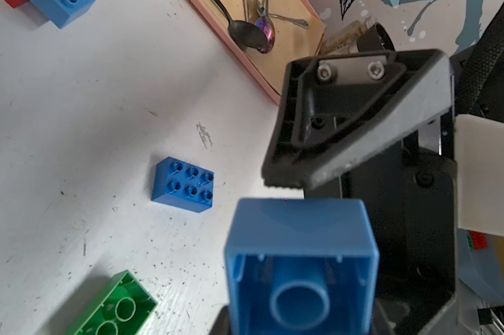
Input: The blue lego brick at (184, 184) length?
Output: about 0.050 m
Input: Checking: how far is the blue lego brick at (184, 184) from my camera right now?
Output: about 0.301 m
